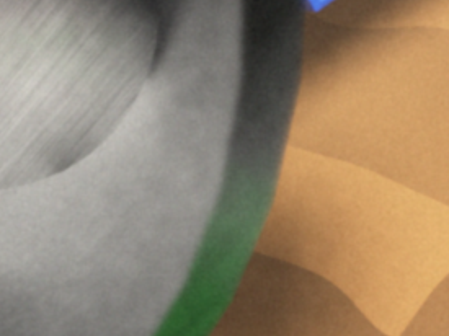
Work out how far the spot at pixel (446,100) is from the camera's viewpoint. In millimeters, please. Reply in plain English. Relative to the camera, the spot at pixel (446,100) sits at a depth of 113 mm.
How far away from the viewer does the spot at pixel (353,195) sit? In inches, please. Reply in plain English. The spot at pixel (353,195) sits 4.6 in from the camera.
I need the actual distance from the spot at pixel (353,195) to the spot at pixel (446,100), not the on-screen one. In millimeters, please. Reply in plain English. The direct distance between the spot at pixel (353,195) and the spot at pixel (446,100) works out to 25 mm.
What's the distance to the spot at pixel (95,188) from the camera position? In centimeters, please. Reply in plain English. The z-distance from the camera to the spot at pixel (95,188) is 7.7 cm.
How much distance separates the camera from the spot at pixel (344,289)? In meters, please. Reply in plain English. The range from the camera to the spot at pixel (344,289) is 0.123 m.
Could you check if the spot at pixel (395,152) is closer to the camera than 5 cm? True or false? False
